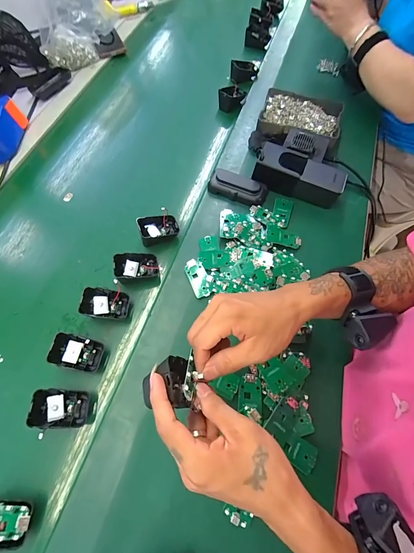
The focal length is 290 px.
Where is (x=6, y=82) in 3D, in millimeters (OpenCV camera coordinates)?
(-512, -495, 678)

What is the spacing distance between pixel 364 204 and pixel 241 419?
1.522 feet

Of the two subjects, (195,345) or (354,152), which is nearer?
(195,345)

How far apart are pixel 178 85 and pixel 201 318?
0.92 metres

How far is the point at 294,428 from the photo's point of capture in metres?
0.38

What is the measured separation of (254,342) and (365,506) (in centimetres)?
16.4

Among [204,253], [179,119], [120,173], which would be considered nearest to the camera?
[204,253]

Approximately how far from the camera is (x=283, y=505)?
0.23 m

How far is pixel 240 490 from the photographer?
0.23 metres

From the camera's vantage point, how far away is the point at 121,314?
43.6 centimetres

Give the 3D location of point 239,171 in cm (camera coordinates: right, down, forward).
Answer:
(6.2, -20.3, 54.0)

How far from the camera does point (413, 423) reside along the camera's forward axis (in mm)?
255

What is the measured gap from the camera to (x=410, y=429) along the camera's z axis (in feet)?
0.85

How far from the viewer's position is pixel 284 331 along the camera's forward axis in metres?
0.28

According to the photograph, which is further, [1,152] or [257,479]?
[1,152]

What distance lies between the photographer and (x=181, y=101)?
37.08 inches

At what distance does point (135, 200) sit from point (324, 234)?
43.2 centimetres

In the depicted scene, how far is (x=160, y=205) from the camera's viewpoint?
0.72 meters

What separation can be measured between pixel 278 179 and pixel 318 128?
168 millimetres

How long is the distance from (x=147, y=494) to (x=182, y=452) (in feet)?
0.58

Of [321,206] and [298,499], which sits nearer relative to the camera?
[298,499]

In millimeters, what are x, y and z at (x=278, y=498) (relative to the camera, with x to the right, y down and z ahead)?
(54, 168, 232)

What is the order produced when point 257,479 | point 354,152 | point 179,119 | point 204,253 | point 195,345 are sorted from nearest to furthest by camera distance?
point 257,479 → point 195,345 → point 204,253 → point 354,152 → point 179,119
